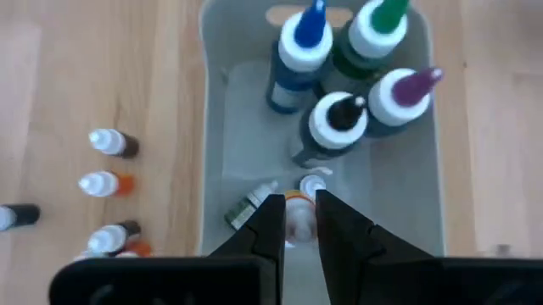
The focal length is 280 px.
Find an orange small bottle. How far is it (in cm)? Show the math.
Pixel: (100, 183)
Opposite edges: (79, 183), (134, 183)
Size in pixels = 134 - 79 = 55 px
Actual size ≈ 3.7 cm
Depth = focal length × actual size / size in pixels = 280 × 3.7 / 55 = 18.8 cm
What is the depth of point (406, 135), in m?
0.19
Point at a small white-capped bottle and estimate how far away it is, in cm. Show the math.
Pixel: (112, 142)
Opposite edges: (89, 137), (138, 148)
Size in pixels = √((138 - 89)² + (148 - 137)²) = 50 px
Actual size ≈ 3.6 cm
Depth = focal length × actual size / size in pixels = 280 × 3.6 / 50 = 20.2 cm
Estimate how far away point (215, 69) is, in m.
0.19
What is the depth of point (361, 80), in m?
0.17
